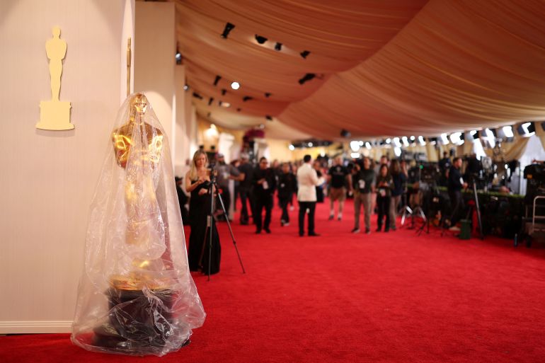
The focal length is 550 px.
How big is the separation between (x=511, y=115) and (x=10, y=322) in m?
9.79

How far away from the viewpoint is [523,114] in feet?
34.9

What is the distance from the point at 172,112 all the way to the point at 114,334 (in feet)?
22.4

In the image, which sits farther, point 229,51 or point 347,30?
point 229,51

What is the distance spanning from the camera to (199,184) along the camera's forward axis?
662cm

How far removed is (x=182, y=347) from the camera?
3982 mm

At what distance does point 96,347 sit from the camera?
3865 millimetres

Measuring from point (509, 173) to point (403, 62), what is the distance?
18.8ft

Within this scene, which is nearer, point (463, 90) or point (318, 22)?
point (318, 22)

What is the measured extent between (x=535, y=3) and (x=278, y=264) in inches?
172

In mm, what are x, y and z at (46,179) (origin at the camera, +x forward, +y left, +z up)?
(4316, 1781, 17)

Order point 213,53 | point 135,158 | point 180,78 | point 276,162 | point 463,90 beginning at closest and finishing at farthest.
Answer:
1. point 135,158
2. point 463,90
3. point 213,53
4. point 180,78
5. point 276,162

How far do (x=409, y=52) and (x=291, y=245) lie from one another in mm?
3707

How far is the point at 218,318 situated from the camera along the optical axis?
4793 mm

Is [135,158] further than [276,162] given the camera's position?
No

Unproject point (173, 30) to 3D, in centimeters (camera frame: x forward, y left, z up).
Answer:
(961, 173, 264)

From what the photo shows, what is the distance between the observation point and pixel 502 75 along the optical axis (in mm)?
8039

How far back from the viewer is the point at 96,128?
436 cm

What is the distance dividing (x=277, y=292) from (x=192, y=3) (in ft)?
17.9

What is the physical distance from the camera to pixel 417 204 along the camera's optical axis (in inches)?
503

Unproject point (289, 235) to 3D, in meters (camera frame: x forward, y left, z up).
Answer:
(10.76, -0.33, -1.07)

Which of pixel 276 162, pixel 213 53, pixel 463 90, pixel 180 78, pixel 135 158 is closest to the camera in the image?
pixel 135 158

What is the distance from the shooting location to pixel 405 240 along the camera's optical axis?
33.7 feet
